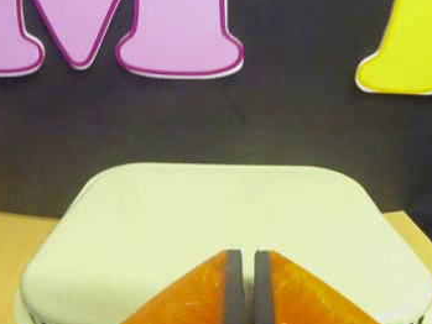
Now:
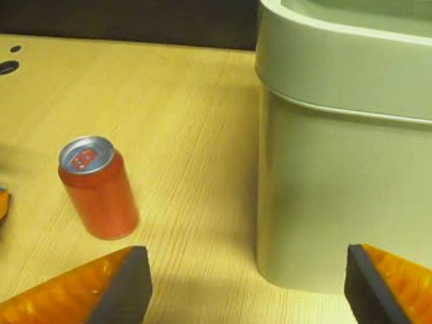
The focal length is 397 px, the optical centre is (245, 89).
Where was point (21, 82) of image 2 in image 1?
out of view
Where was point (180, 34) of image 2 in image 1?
[38, 210]
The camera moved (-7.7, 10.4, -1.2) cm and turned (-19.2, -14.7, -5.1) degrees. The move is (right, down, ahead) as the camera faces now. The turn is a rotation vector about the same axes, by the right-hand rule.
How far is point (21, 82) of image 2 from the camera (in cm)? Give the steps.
Match in image 1: out of view, so can't triangulate
Depth: about 63.1 cm
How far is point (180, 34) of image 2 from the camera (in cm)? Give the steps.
Match in image 1: (38, 210)
Lens distortion: too large to triangulate
Depth: about 69.2 cm
